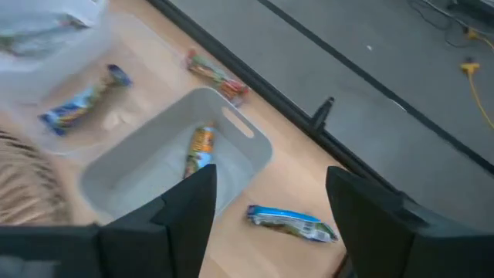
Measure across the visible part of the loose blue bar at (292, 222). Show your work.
Actual span ≈ 3.2 cm
Edge pixels: (290, 233), (296, 211)
Span in the image = sqrt((296 - 290)^2 + (233 - 211)^2) = 23 px
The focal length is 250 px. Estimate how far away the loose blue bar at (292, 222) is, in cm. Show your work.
Depth = focal length * actual span / span in the image = 250 * 3.2 / 23 = 34.8 cm
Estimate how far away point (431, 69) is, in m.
1.86
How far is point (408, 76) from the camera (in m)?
1.78
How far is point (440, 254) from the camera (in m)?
0.05
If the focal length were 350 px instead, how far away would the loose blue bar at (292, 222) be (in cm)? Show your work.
Depth = focal length * actual span / span in the image = 350 * 3.2 / 23 = 48.7 cm
